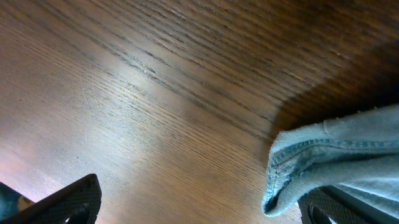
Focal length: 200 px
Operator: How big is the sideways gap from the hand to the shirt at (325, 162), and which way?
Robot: 2.0 in to the right
